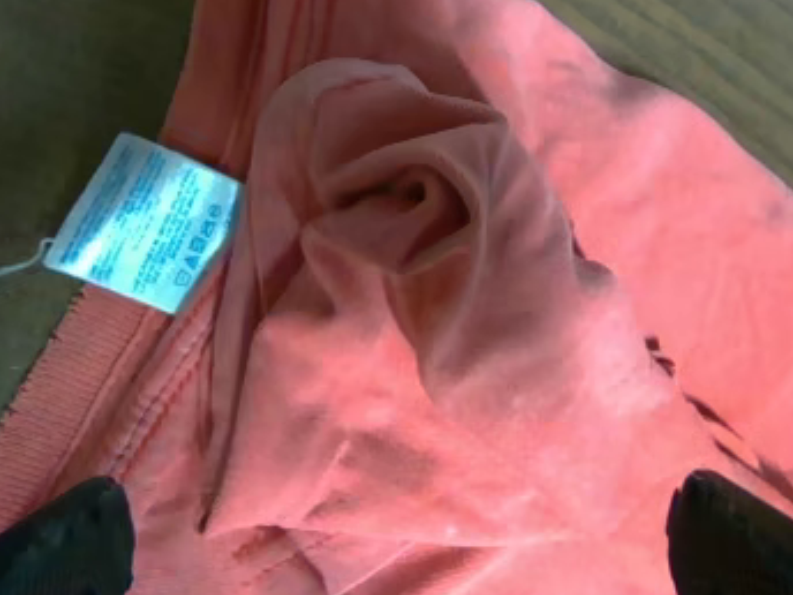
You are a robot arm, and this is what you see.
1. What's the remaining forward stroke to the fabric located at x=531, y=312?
0.055 m
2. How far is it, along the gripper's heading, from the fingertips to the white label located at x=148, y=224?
0.071 m
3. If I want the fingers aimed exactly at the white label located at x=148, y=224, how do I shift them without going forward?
left: 0.052 m / up: 0.008 m
